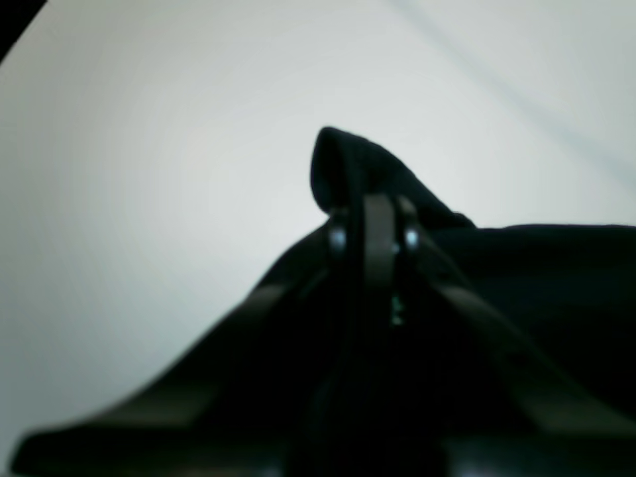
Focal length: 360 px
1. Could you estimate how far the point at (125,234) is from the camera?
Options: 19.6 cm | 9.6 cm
19.6 cm
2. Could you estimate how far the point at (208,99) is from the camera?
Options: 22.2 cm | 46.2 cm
22.2 cm
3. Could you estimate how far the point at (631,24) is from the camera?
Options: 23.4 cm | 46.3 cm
23.4 cm
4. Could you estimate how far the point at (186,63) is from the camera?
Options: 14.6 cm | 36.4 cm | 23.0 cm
23.0 cm
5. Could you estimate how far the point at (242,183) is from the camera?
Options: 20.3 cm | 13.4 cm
20.3 cm
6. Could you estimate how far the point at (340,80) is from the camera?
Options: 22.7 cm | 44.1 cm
22.7 cm
